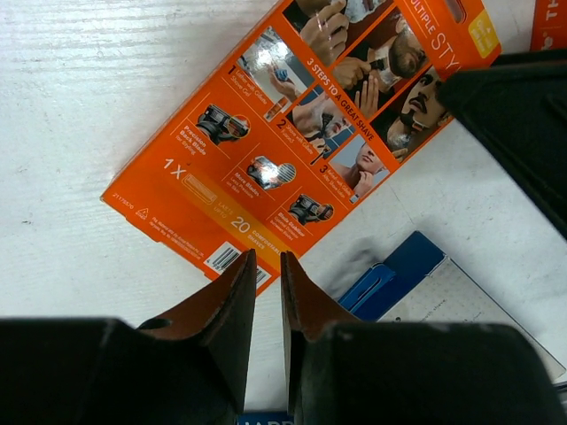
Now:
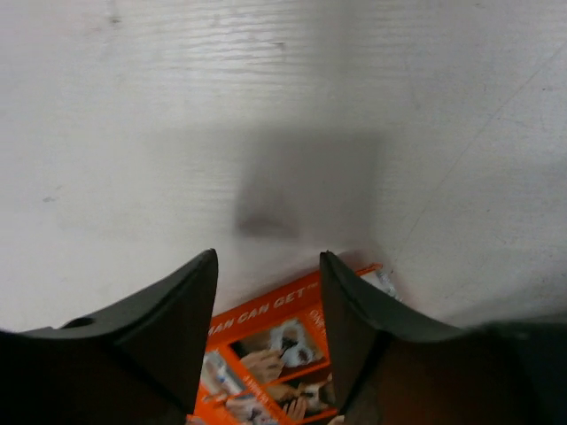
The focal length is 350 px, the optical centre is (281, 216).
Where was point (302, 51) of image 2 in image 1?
out of view
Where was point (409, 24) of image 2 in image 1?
out of view
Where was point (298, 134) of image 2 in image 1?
out of view
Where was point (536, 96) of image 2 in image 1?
out of view
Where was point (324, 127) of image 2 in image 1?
out of view
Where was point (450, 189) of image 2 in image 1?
out of view
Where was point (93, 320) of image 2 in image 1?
on the gripper
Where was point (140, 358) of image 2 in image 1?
on the gripper
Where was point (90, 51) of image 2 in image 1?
out of view
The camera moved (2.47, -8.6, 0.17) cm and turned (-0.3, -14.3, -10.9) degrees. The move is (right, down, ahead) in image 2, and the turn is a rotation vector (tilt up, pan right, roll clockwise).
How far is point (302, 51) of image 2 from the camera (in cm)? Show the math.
Match in image 1: out of view, so can't triangulate
Estimated depth ≈ 13.2 cm
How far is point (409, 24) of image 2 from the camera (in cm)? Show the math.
Match in image 1: out of view, so can't triangulate
Estimated depth ≈ 12.4 cm
